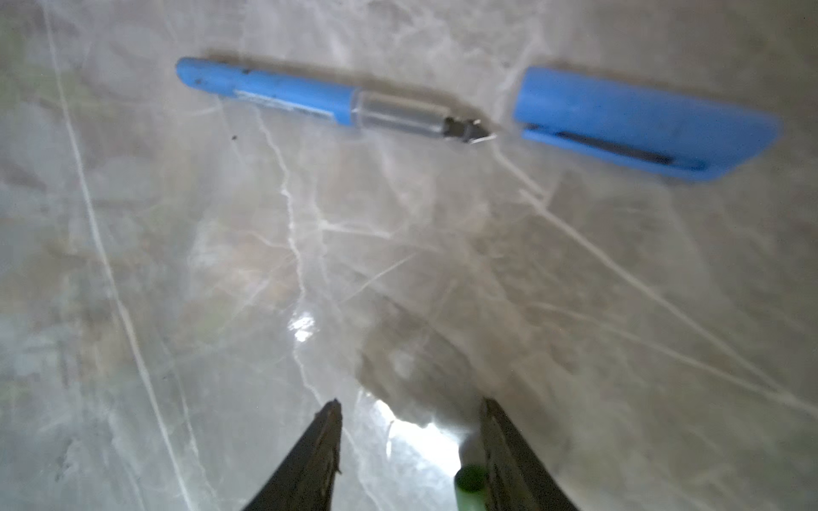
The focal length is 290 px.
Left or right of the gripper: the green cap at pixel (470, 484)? right
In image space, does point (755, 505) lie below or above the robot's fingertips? below
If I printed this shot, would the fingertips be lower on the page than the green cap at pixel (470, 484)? no
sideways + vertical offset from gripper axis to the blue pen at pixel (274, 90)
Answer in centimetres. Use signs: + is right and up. -4.8, 9.1
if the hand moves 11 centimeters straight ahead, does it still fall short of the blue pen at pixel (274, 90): no
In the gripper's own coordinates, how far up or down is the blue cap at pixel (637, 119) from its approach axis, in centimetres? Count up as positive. 8.4
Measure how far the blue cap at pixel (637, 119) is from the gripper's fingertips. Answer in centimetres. 10.3
